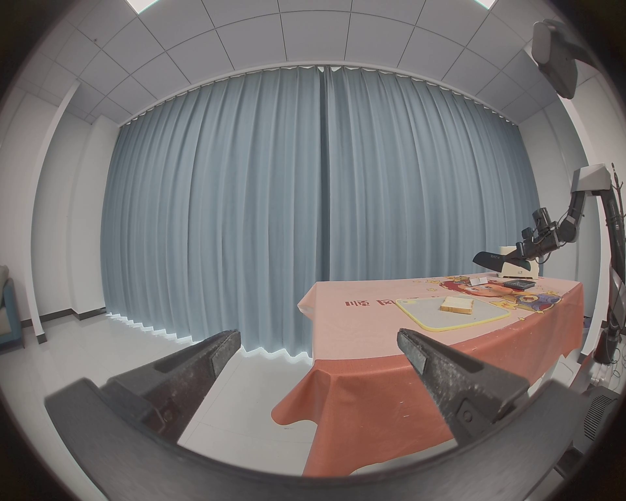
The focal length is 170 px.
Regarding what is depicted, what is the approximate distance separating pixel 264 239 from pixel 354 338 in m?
1.135

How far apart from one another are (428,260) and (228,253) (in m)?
1.643

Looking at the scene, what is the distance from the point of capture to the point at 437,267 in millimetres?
1205

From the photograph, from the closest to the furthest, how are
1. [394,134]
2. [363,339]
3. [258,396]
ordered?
[363,339], [258,396], [394,134]

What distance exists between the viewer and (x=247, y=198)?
1.288 meters

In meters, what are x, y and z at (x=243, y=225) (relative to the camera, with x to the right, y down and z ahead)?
(-0.531, -0.179, 1.277)

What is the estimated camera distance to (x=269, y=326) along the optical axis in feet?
4.201

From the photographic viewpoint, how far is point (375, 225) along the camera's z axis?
125.5cm

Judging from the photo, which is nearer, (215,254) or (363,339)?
(363,339)

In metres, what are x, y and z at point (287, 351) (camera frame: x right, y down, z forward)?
(-0.202, 0.881, 1.288)

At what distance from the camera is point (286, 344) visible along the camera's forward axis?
1279mm

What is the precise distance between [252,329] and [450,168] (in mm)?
2286

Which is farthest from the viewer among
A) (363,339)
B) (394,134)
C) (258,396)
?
(394,134)

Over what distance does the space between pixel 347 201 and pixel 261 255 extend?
79.1cm

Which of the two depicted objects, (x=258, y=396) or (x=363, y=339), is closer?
(x=363, y=339)

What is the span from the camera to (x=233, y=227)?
130.4 cm

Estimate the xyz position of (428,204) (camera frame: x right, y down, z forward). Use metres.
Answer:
(0.978, -0.361, 1.206)

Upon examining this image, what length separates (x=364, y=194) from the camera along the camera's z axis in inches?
49.10

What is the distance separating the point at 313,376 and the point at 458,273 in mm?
1639

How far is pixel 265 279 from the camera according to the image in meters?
1.276

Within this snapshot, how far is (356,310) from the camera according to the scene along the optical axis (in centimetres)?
39.4

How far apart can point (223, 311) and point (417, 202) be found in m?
1.861

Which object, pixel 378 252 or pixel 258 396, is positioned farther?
pixel 378 252
